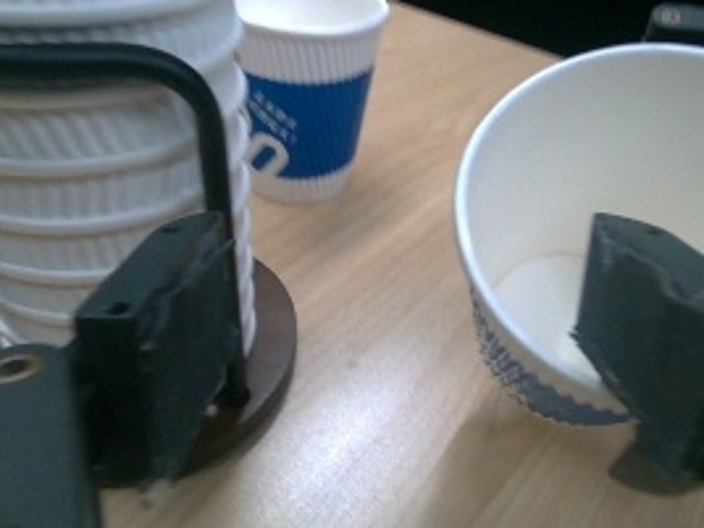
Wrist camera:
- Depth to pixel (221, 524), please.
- Looks like 16.9cm.
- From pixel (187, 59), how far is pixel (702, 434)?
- approx 11.2cm
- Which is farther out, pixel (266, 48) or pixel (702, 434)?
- Looks like pixel (266, 48).
